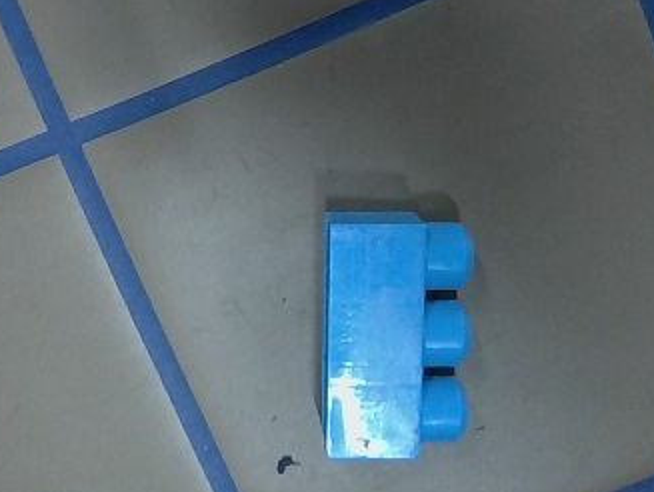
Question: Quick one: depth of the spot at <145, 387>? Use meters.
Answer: About 0.378 m.

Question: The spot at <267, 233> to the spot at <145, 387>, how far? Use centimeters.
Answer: About 8.0 cm.

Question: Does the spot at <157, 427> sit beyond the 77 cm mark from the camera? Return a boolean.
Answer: False

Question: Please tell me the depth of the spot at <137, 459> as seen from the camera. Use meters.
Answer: About 0.384 m.

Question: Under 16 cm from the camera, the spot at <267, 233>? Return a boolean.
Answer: False

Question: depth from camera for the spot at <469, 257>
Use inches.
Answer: About 13.7 in.

